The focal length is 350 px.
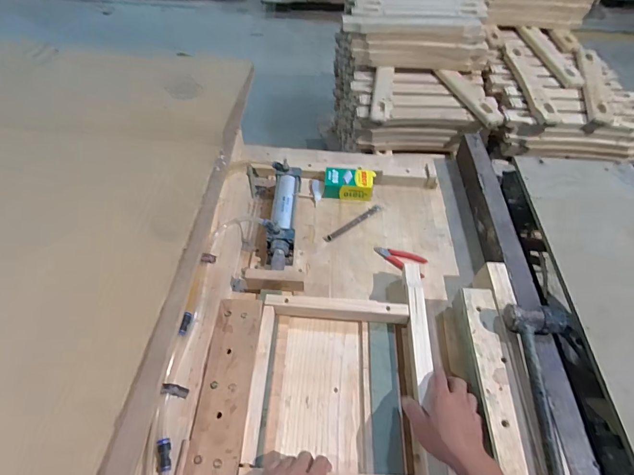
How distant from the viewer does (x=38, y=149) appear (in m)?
0.739

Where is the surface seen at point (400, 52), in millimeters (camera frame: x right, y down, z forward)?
(305, -674, 1285)

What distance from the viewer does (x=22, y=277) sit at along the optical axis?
0.603 m

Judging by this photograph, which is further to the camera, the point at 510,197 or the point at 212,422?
the point at 510,197

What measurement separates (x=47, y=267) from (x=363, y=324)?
1.902 ft

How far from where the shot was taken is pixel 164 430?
51.6cm

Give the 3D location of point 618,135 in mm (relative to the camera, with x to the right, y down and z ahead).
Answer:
(1007, -341, 1181)

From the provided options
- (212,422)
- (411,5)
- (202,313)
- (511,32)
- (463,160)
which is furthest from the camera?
(511,32)

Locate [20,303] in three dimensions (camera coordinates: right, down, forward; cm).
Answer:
(-48.6, 10.8, 57.9)

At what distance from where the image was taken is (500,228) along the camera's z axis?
0.760m

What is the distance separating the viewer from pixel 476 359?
2.002 feet

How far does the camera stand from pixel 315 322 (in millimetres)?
702

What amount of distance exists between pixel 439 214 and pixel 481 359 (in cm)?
39.3

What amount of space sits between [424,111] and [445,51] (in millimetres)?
236

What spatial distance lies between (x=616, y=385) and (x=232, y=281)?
0.682 m

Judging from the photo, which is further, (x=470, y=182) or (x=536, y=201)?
(x=470, y=182)

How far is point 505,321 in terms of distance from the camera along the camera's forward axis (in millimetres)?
636

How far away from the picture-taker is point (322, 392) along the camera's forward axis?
2.051 feet

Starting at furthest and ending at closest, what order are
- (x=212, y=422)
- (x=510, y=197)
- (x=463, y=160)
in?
(x=463, y=160), (x=510, y=197), (x=212, y=422)

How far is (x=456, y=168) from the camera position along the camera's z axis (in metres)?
0.988

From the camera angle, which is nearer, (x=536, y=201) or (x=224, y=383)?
(x=224, y=383)

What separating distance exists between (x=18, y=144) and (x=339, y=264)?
28.58 inches

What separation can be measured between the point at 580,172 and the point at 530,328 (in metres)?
0.477
